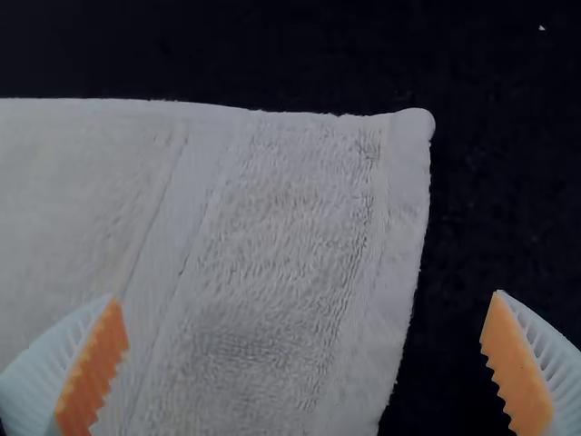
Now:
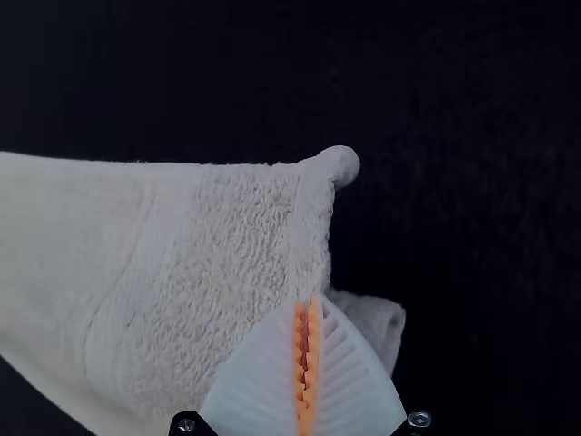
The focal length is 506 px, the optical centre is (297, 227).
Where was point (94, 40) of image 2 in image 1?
out of view
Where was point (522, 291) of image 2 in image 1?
out of view
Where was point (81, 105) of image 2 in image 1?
out of view
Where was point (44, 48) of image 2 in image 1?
out of view
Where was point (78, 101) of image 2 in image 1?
out of view
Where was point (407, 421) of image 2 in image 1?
on the gripper
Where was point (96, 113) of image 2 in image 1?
out of view
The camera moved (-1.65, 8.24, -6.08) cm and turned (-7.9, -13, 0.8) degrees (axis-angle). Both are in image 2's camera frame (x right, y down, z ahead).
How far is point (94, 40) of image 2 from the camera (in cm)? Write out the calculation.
Match in image 1: out of view, so can't triangulate
Estimated depth ≈ 29.9 cm
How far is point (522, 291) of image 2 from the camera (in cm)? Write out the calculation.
Match in image 1: out of view, so can't triangulate
Estimated depth ≈ 15.3 cm
